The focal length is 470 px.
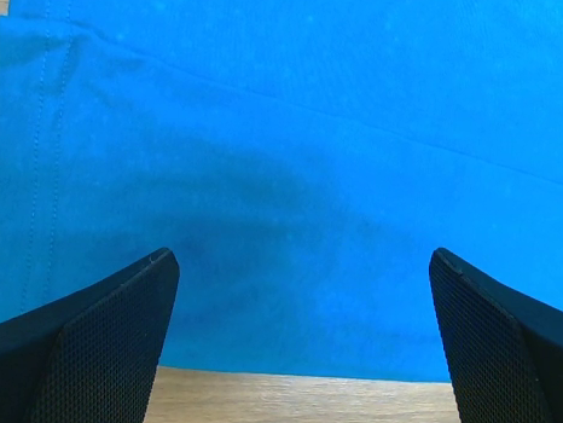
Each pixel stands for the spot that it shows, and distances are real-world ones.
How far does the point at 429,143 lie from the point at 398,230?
43 millimetres

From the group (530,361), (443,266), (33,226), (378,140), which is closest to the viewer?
(530,361)

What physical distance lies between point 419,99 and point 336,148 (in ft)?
0.152

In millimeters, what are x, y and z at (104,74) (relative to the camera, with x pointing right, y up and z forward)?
(-66, 52, 182)

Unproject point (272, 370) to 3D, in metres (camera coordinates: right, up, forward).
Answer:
(-0.004, -0.069, 0.208)

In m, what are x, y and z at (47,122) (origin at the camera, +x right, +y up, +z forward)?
(-0.086, 0.033, 0.180)

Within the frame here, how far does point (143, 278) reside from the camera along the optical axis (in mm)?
125

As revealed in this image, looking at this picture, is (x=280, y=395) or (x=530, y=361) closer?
(x=530, y=361)

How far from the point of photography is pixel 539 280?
0.234 metres

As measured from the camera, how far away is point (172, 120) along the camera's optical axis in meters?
0.190

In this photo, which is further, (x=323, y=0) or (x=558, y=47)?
(x=558, y=47)

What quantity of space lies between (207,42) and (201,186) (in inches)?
2.26

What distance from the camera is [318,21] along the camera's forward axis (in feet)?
0.651

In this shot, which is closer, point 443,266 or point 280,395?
point 443,266

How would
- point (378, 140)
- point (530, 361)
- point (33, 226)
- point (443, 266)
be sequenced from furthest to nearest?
point (378, 140) > point (33, 226) > point (443, 266) > point (530, 361)

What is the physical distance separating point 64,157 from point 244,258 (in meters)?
0.079

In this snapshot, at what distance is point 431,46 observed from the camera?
210 mm

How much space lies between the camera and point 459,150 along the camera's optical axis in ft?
0.714

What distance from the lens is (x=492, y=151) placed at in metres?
0.221

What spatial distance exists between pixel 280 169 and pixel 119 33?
0.082 metres

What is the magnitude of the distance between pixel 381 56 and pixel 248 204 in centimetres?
8.8

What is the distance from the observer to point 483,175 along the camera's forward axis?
22.2 cm

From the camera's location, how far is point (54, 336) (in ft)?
0.285
